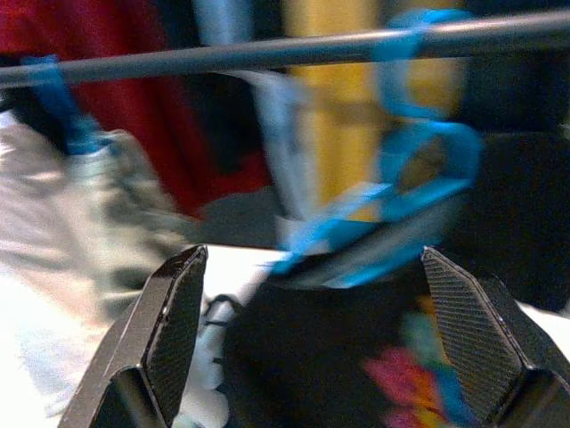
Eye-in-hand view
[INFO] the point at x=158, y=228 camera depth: 39.2 cm
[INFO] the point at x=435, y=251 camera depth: 11.0 cm
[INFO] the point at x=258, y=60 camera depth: 25.3 cm
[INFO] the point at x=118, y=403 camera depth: 6.6 cm
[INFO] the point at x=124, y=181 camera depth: 34.9 cm
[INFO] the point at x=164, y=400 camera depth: 7.5 cm
